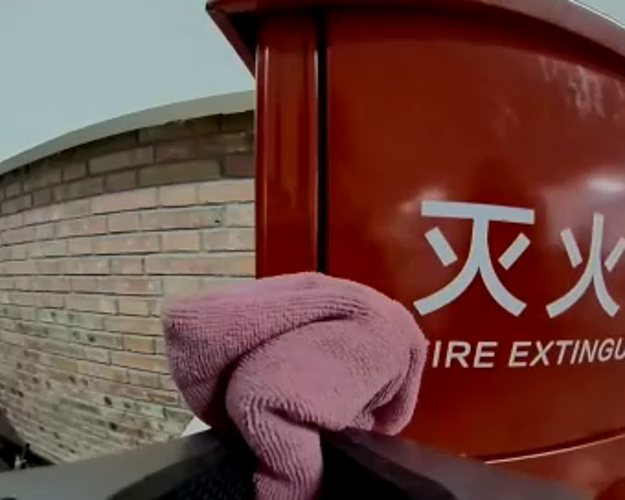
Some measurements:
Give a pixel on the box, and its distance along the optical axis in inches. If it isn't there, say 'absent'.
=> x=537, y=245, 3.7 in
Which of these two is further from the camera: pixel x=227, y=280, pixel x=521, y=98?
=> Of pixel x=227, y=280 and pixel x=521, y=98, the one sitting further away is pixel x=227, y=280.
Locate the bunched pink cloth and estimate the distance from the camera (inches). If it isn't there, say 'absent'.
=> x=293, y=374, 2.9 in
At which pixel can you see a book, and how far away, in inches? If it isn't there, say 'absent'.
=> absent
